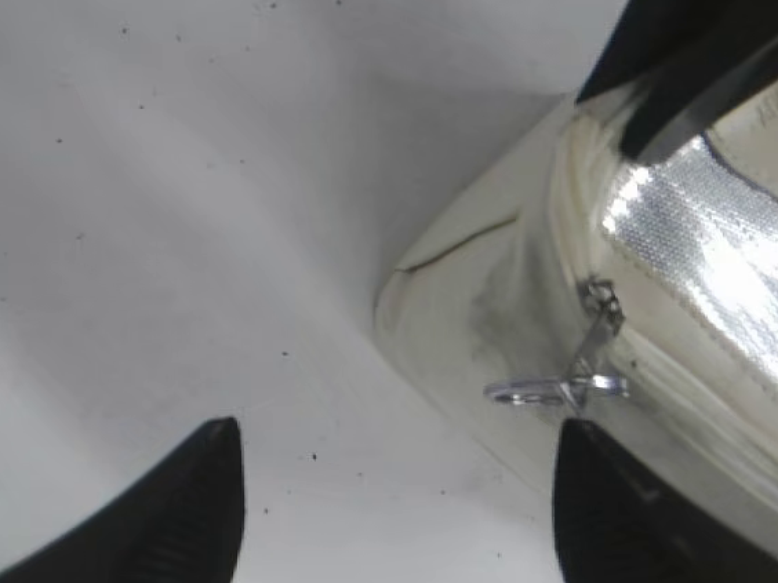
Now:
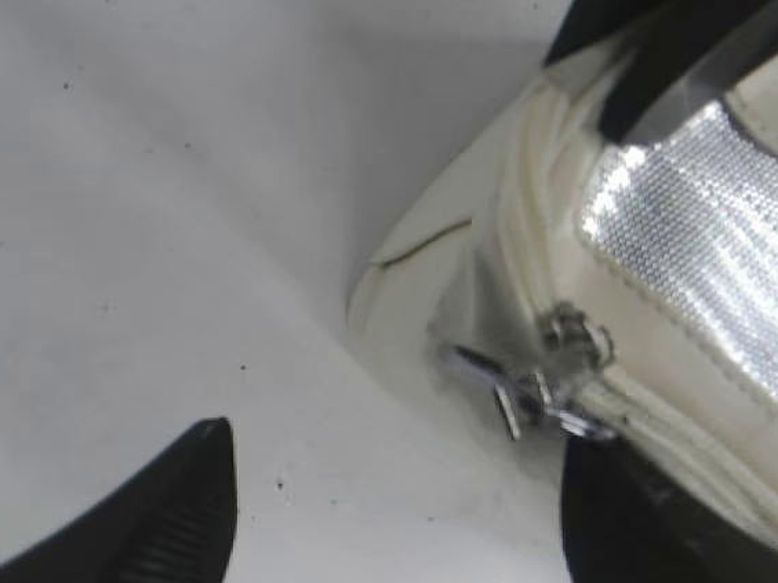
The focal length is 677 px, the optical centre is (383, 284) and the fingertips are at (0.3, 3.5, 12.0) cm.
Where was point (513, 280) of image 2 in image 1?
[560, 254]
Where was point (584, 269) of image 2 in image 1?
[605, 253]
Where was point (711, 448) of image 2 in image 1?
[700, 391]
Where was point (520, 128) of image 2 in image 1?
[566, 143]
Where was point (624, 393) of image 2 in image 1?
[632, 345]
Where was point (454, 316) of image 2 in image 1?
[500, 289]
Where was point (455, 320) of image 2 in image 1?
[501, 293]
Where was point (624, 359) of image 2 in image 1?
[632, 320]
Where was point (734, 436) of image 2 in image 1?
[719, 383]
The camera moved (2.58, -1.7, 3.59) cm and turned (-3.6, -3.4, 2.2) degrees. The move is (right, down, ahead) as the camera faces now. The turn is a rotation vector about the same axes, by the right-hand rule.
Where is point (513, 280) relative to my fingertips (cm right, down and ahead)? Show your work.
Match in image 1: (560, 254)
Lens distortion: small
Corrected for the turn = (560, 254) rotated by (3.6, 3.4, -2.2) degrees = (603, 203)
Disparity in x = 603 − 513 = 90 px
Pixels from centre = 603 − 383 = 220 px
Depth = (focal length × move right − pixels from centre × move ahead) / disparity = (677 × 2.58 − 220 × 3.59) / 90 = (1746.66 − 789.8) / 90 = 956.86 / 90 = 10.6 cm
Right of the camera = (x − centre x) × depth / focal length = (513 − 383) × 10.6 / 677 = 2.0 cm
Down from the camera = (y − centre y) × depth / focal length = (280 − 284) × 10.6 / 677 = -0.1 cm
Offset = (right, down, depth) − fingertips = (2.0, -0.1, 10.6) − (0.3, 3.5, 12.0) = (1.7, -3.6, -1.4) cm
Would closing now pinch that exact spot? no
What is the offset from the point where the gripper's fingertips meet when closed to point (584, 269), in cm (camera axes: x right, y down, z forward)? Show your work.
Match in image 1: (605, 253)
Lens distortion: small
Corrected for the turn = (605, 253) rotated by (3.6, 3.4, -2.2) degrees = (650, 200)
Disparity in y = 200 − 269 = -69 px
Pixels from centre = 200 − 284 = -84 px
Depth = (focal length × move down − pixels from centre × move ahead) / disparity = (677 × (-1.7) − (-84) × 3.59) / (-69) = (-1150.9 − (-301.56)) / (-69) = -849.34 / (-69) = 12.3 cm
Right of the camera = (x − centre x) × depth / focal length = (584 − 383) × 12.3 / 677 = 3.7 cm
Down from the camera = (y − centre y) × depth / focal length = (269 − 284) × 12.3 / 677 = -0.3 cm
Offset = (right, down, depth) − fingertips = (3.7, -0.3, 12.3) − (0.3, 3.5, 12.0) = (3.4, -3.8, 0.3) cm
Would closing now pinch that exact spot? no
